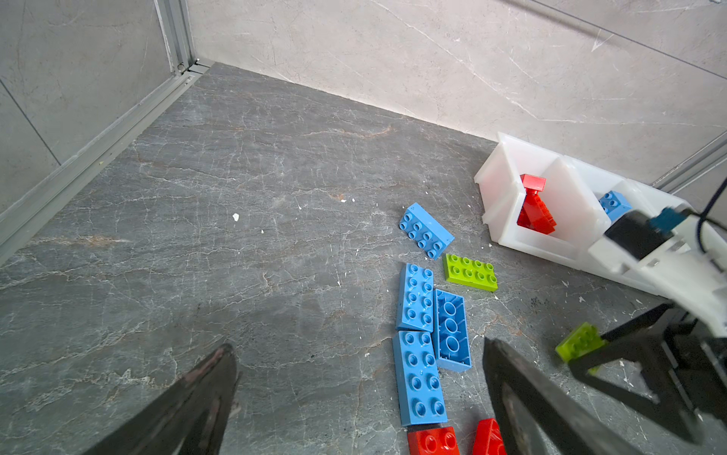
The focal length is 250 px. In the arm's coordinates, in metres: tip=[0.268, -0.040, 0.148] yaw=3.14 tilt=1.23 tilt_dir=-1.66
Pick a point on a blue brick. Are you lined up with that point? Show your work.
Blue brick: at (415, 364)
Going straight down, the gripper lands at: (317, 420)
Error right in the image ≈ 0.077 m
Error up in the image ≈ 0.035 m
Image right, in the arm's axes = (cos(yaw), sin(yaw)) = (cos(3.14), sin(3.14)) = (-1.000, 0.002)
Image up, in the arm's axes = (-sin(yaw), cos(yaw)) = (-0.002, -1.000)
Move = error right × image right + error up × image up = 0.077 × (-1.000, 0.002) + 0.035 × (-0.002, -1.000) = (-0.077, -0.035) m
New position = tip + move = (0.268, -0.040) + (-0.077, -0.035) = (0.191, -0.075) m
Length of the move = √((-0.077)² + (-0.035)²) = 0.085 m
Lined up (within 0.02 m)? 0.085 ≥ 0.02, so no
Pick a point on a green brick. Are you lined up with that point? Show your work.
Green brick: at (468, 272)
Going straight down, the gripper lands at: (317, 420)
Error right in the image ≈ 0.165 m
Error up in the image ≈ 0.134 m
Image right, in the arm's axes = (cos(yaw), sin(yaw)) = (cos(3.14), sin(3.14)) = (-1.000, 0.002)
Image up, in the arm's axes = (-sin(yaw), cos(yaw)) = (-0.002, -1.000)
Move = error right × image right + error up × image up = 0.165 × (-1.000, 0.002) + 0.134 × (-0.002, -1.000) = (-0.165, -0.134) m
New position = tip + move = (0.268, -0.040) + (-0.165, -0.134) = (0.103, -0.174) m
Length of the move = √((-0.165)² + (-0.134)²) = 0.213 m
Lined up (within 0.02 m)? 0.213 ≥ 0.02, so no
